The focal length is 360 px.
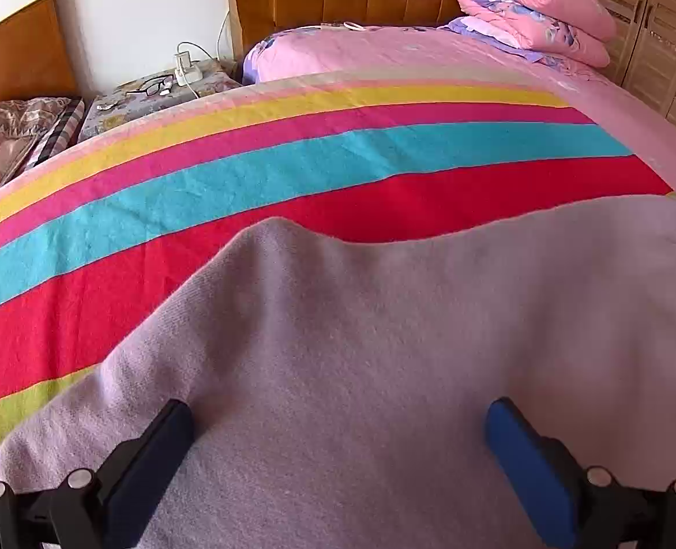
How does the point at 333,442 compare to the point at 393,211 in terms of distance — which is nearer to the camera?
the point at 333,442

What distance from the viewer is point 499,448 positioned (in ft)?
0.306

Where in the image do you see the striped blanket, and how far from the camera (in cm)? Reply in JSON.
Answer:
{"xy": [227, 177], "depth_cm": 20.7}

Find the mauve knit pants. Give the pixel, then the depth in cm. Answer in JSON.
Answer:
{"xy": [400, 363], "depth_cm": 11.9}

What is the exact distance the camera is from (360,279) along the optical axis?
13.7cm

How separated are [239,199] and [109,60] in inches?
52.26

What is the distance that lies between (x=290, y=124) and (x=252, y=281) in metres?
0.172

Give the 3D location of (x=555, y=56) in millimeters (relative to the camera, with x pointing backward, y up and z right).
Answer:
(-981, 853, 813)

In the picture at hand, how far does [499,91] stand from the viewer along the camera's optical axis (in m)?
0.343

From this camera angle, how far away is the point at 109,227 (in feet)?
0.593

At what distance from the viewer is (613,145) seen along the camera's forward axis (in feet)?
0.996

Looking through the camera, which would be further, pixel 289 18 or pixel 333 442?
pixel 289 18

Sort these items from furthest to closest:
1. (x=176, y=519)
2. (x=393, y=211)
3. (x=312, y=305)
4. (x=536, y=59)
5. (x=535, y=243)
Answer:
(x=536, y=59) > (x=393, y=211) > (x=535, y=243) > (x=312, y=305) > (x=176, y=519)

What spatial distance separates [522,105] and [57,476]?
1.529ft

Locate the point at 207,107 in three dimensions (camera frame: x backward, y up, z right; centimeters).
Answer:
(-28.0, 15.2, -11.6)

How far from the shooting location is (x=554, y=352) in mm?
121

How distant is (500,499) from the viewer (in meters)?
0.088

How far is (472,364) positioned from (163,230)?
0.164 metres

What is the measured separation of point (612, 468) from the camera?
8.8 centimetres
